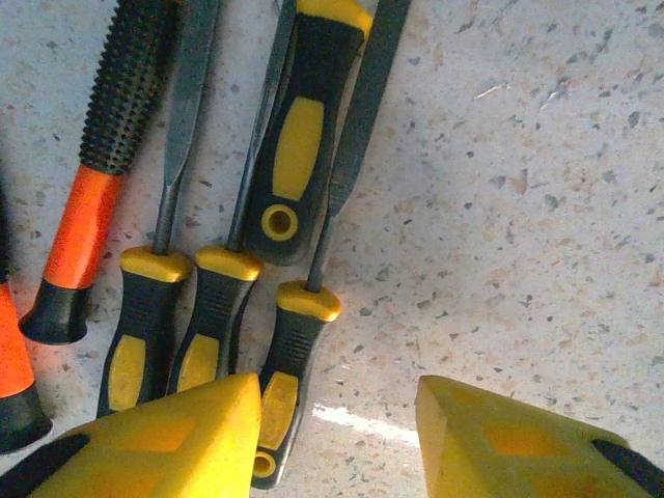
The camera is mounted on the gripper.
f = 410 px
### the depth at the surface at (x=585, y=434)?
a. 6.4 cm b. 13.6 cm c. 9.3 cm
a

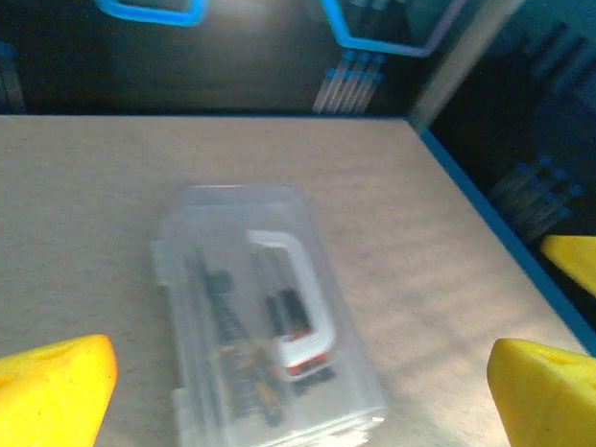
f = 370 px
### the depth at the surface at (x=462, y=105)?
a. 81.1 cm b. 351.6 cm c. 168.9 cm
a

